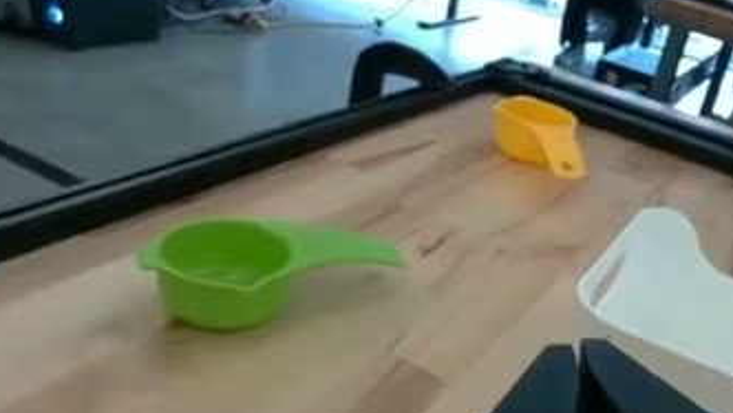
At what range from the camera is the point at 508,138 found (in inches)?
26.78

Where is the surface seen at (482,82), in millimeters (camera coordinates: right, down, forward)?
(145, -152, 881)

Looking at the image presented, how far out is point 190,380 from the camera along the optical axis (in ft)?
1.184

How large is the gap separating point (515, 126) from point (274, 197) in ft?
0.815

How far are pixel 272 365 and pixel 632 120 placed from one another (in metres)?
0.577

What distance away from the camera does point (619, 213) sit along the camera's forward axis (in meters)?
0.597

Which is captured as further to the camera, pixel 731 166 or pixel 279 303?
pixel 731 166

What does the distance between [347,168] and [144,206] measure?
0.170 metres

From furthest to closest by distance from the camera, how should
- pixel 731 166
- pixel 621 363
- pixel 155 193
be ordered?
pixel 731 166
pixel 155 193
pixel 621 363

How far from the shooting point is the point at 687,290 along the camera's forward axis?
38.6cm

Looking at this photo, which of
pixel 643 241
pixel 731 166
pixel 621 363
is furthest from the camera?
pixel 731 166

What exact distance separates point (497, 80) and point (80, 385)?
661mm

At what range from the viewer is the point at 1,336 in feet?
1.247

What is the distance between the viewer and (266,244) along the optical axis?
0.415 metres

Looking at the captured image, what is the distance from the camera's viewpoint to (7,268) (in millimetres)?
441

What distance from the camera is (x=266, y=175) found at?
577 mm

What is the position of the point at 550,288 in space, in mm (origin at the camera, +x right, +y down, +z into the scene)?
(124, 55, 466)

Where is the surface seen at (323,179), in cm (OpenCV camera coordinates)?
(-3.1, -2.0, 58.3)

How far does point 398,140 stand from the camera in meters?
0.699

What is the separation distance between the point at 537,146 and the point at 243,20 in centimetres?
390.7

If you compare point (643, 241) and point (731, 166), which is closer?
point (643, 241)

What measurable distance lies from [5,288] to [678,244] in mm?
366
